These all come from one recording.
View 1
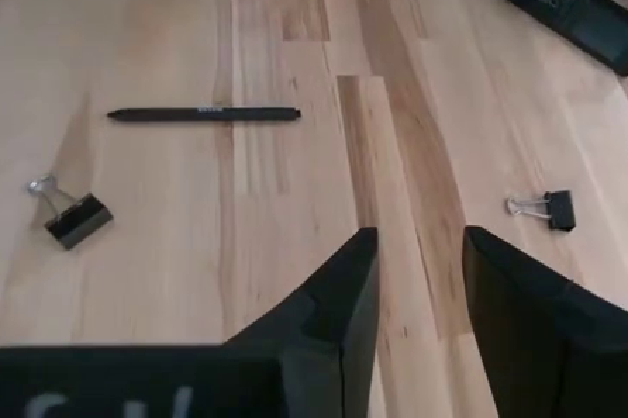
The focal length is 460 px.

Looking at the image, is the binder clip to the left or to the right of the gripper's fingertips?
Left
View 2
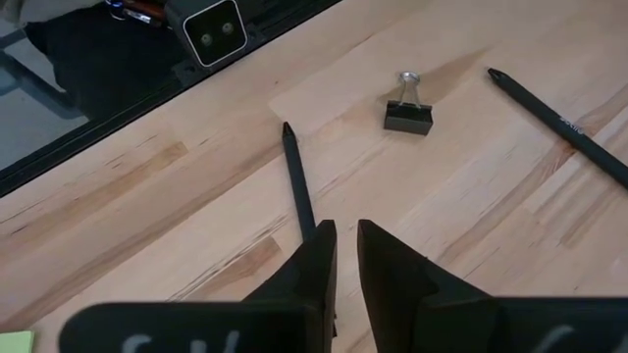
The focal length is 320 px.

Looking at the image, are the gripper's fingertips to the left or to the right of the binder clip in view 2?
Left
